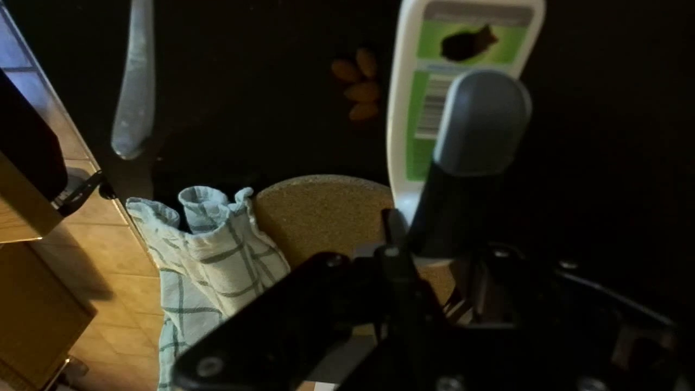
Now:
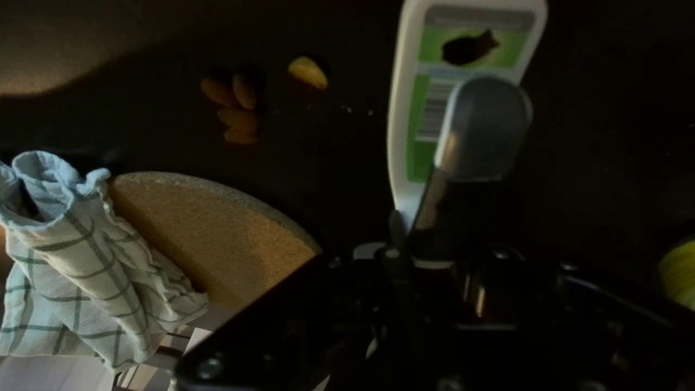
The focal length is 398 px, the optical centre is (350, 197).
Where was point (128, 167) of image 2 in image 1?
[267, 180]
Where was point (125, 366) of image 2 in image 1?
out of view
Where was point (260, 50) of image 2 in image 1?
[377, 22]
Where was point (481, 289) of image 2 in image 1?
on the gripper
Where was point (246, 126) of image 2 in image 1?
[368, 100]
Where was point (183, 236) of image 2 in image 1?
[314, 245]
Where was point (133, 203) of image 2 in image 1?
[272, 216]
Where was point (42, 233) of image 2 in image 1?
[210, 240]
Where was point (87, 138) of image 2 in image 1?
[235, 160]
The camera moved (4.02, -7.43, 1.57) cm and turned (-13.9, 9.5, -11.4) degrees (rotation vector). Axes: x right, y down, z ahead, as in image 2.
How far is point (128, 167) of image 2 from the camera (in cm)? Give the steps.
Same point in image 1: (267, 180)
Lens distortion: small
Without the rotation = (267, 180) rotated by (13.9, -9.5, 11.4) degrees = (205, 52)
Shift in y = 52 - 167 = -115 px
Pixels from centre = 52 - 197 = -145 px
Depth = (focal length × move down - pixels from centre × move ahead) / shift = (398 × (-7.43) - (-145) × 1.57) / (-115) = (-2957.14 - (-227.65)) / (-115) = -2729.49 / (-115) = 23.7 cm
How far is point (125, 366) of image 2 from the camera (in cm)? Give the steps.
Same point in image 1: out of view, so can't triangulate
Depth ≈ 40.9 cm
